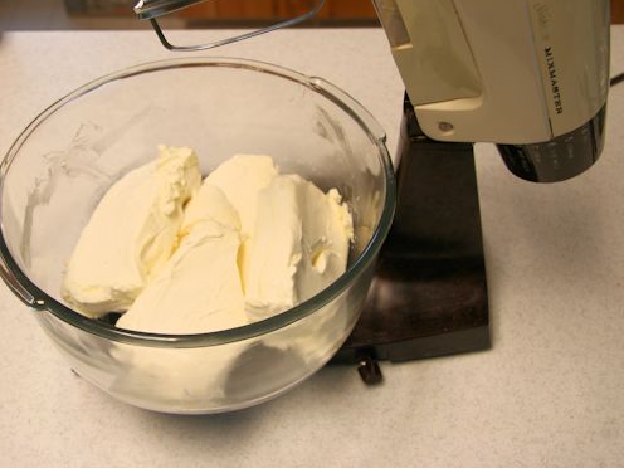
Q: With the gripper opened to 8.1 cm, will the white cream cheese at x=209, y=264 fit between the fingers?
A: No.
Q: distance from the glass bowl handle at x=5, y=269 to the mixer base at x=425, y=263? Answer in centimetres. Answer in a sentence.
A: The 3D distance between the glass bowl handle at x=5, y=269 and the mixer base at x=425, y=263 comes to 25.6 cm.
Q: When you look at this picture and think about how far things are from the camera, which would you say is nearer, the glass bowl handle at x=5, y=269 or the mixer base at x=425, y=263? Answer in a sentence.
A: From the camera's viewpoint, the closer of the glass bowl handle at x=5, y=269 and the mixer base at x=425, y=263 is the glass bowl handle.
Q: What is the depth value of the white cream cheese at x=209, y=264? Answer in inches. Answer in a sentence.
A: From the lens, the white cream cheese at x=209, y=264 is about 23.6 in away.
